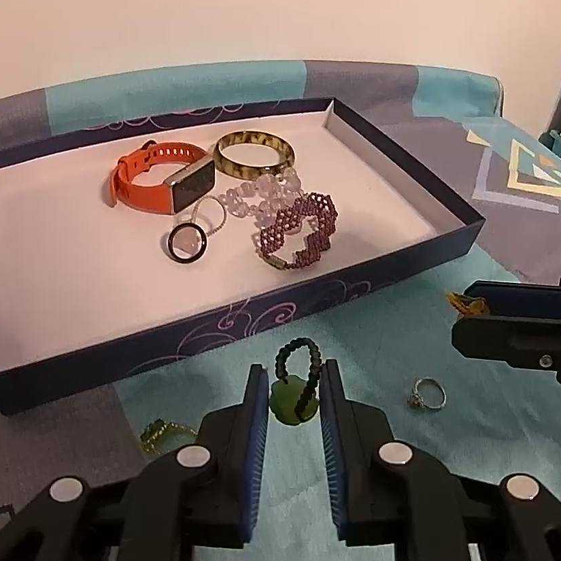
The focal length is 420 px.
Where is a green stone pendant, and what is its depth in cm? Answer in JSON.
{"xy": [285, 392], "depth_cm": 12.7}
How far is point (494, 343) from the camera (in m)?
0.143
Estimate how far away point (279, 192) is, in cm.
27.1
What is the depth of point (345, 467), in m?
0.077
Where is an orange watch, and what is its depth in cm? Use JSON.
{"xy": [194, 180], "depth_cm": 25.3}
